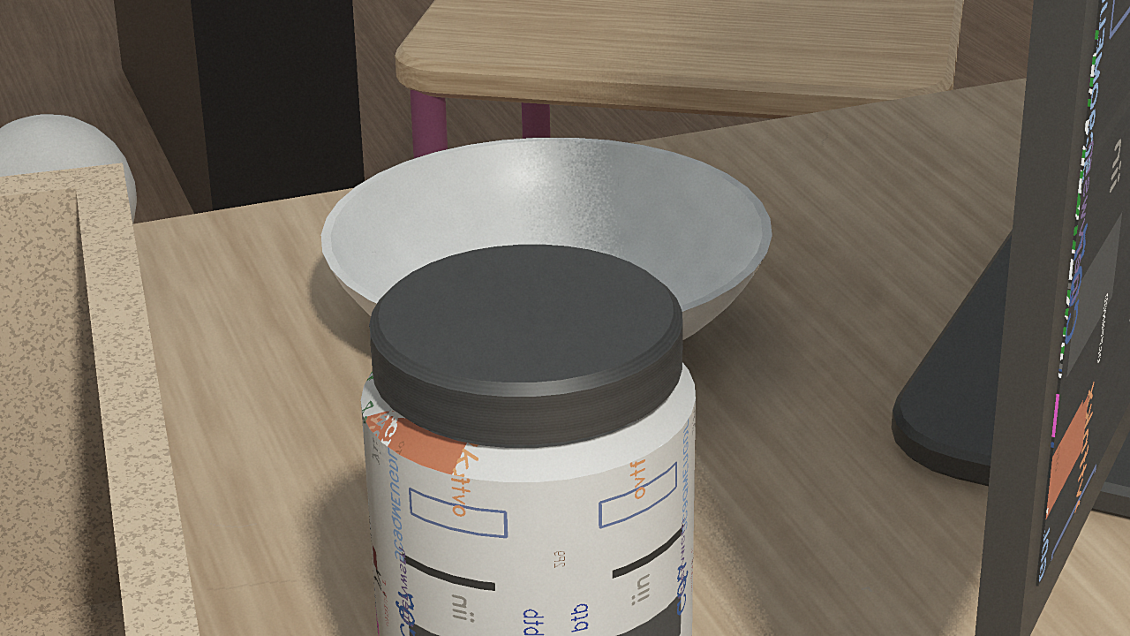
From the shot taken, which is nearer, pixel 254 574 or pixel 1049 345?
pixel 1049 345

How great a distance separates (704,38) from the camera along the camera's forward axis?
1686mm

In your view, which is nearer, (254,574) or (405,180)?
(254,574)

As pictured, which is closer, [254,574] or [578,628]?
[578,628]

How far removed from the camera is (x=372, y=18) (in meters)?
3.069

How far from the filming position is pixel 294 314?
692 mm

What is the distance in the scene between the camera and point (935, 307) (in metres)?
0.688

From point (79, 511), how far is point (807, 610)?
0.187 m

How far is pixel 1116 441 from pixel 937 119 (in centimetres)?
40.8

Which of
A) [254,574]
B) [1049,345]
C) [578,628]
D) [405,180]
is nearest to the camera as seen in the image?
[1049,345]

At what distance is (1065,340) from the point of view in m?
0.355

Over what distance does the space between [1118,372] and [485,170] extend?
344 mm

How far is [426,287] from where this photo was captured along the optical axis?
0.450 meters

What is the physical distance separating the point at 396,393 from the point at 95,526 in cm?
14.3

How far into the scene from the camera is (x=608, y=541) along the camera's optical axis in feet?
1.410

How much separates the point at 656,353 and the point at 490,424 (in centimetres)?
3.7

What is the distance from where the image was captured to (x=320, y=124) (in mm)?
2343

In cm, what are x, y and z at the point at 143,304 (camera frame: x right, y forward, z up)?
(-8.8, 44.0, 0.3)

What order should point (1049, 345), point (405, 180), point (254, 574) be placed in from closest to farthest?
point (1049, 345) < point (254, 574) < point (405, 180)

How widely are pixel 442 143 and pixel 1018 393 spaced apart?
53.53 inches

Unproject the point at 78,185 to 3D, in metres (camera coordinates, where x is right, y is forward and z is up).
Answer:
(-0.114, 0.494, 0.031)

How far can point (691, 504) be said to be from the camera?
1.490 feet

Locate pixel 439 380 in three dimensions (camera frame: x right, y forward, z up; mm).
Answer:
(-25, 417, -12)
